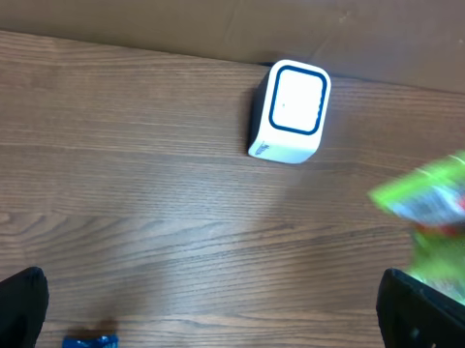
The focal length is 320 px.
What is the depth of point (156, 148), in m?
0.44
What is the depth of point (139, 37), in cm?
45.7
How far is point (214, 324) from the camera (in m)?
0.40
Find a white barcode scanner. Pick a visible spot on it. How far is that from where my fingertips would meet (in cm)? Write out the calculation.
Where the fingertips would meet: at (205, 285), depth ≈ 9.5 cm
White barcode scanner: at (290, 102), depth ≈ 41.6 cm
Ahead = object depth - fingertip depth = 41.6 - 9.5 = 32.1 cm
Right of the fingertips ≈ 10.9 cm
Down from the fingertips ≈ -12.9 cm
Straight-line distance = sqrt(ahead^2 + right^2 + down^2) = sqrt(32.1^2 + 10.9^2 + (-12.9)^2) = 36.3 cm
